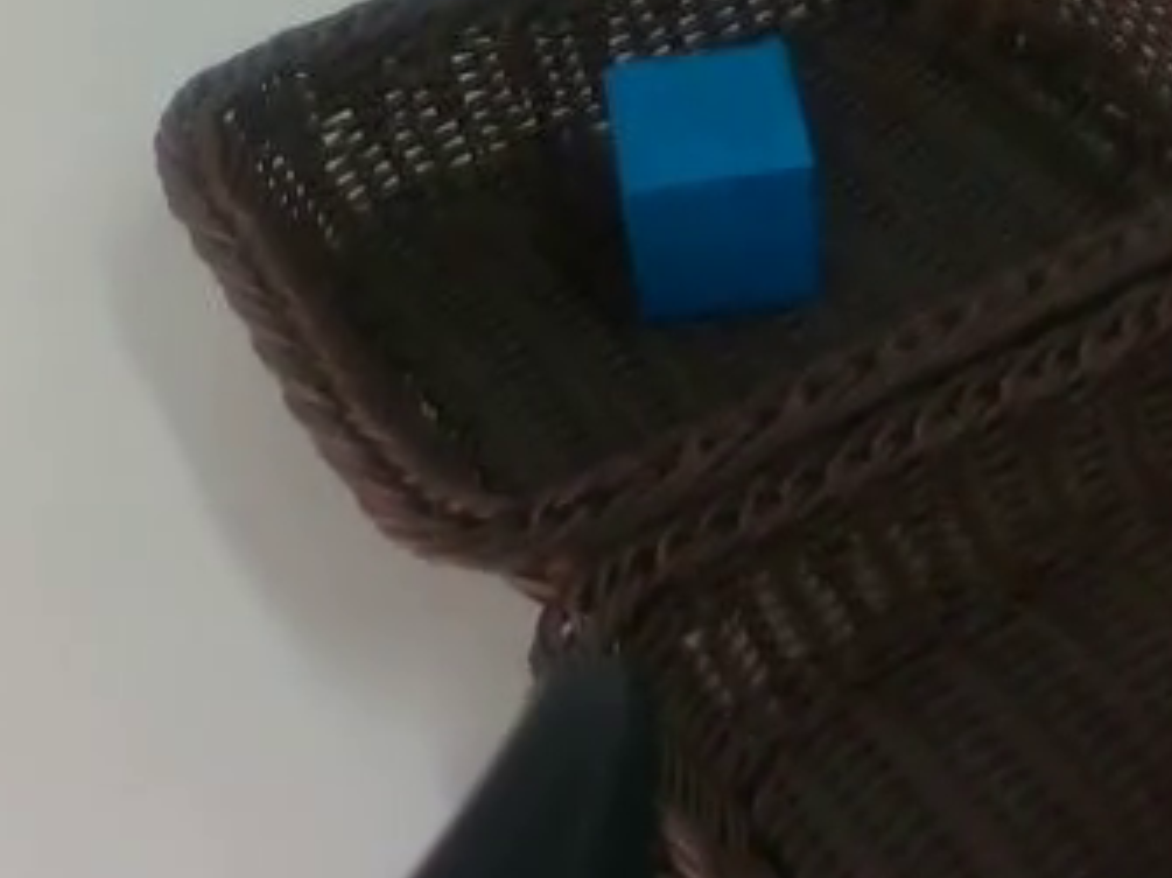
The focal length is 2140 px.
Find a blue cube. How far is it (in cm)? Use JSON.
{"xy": [711, 131], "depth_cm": 55.1}
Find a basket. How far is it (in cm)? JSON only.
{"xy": [1061, 71], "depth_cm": 64.1}
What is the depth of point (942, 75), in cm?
64.5
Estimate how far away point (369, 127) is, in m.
0.596
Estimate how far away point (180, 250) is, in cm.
62.7
